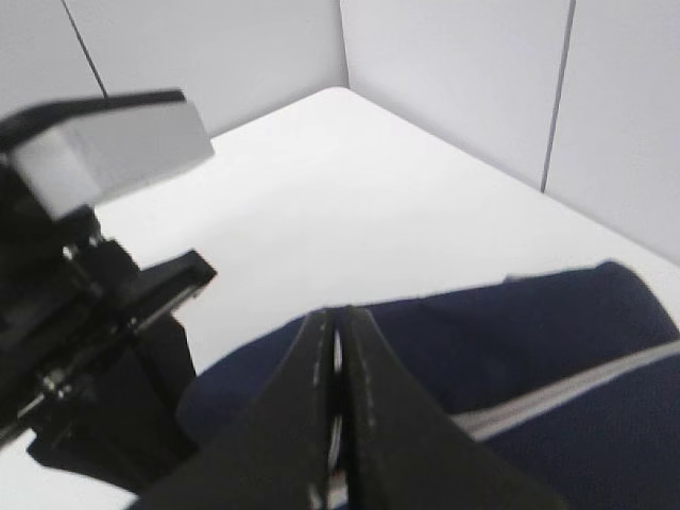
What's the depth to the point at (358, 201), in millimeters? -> 631
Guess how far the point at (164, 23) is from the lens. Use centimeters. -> 66.8
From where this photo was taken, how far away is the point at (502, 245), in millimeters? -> 539
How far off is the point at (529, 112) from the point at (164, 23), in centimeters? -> 46.1
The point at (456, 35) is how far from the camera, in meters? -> 0.604
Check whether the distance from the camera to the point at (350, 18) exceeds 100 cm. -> Nope.
